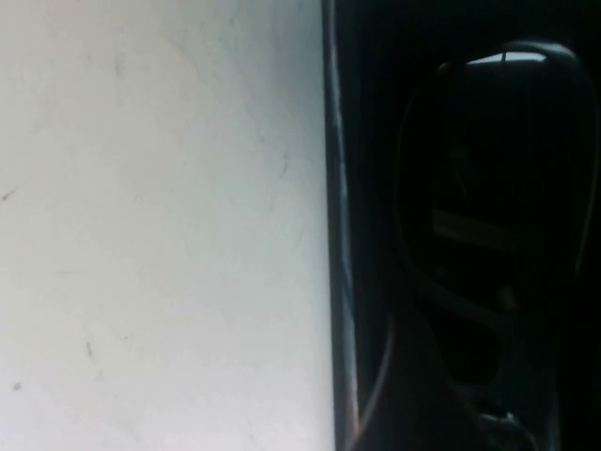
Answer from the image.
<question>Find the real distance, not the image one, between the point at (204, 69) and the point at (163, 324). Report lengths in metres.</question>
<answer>~0.071 m</answer>
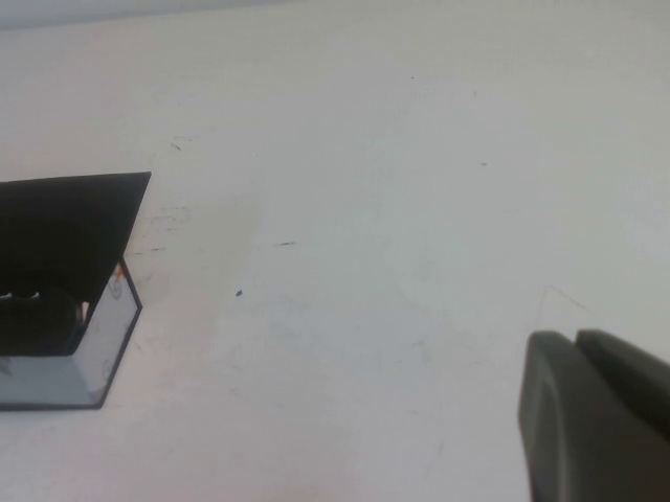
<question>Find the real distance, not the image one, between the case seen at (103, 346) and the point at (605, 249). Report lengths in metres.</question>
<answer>~0.265 m</answer>
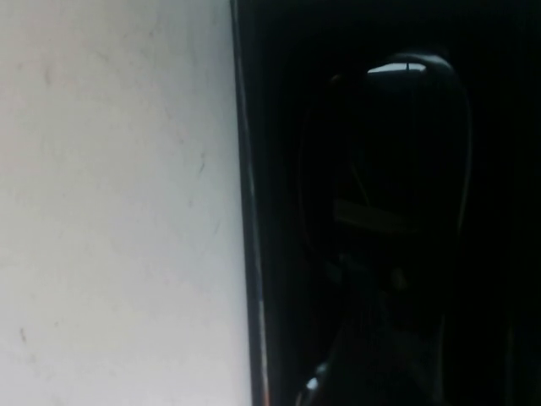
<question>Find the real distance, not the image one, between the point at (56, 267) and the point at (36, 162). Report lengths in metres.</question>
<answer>~0.032 m</answer>
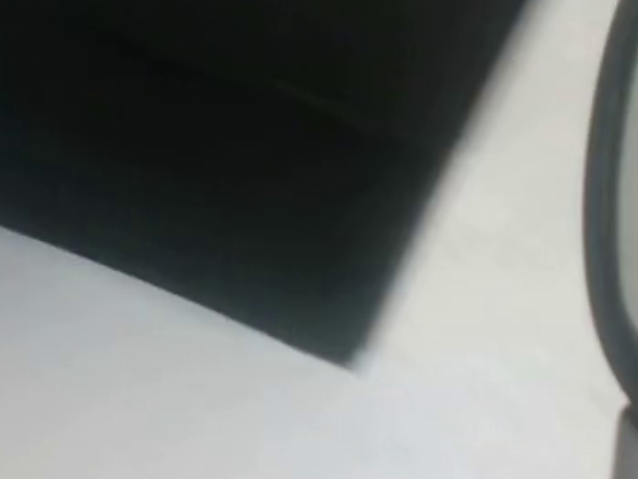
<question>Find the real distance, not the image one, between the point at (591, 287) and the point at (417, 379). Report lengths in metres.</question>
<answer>~0.055 m</answer>
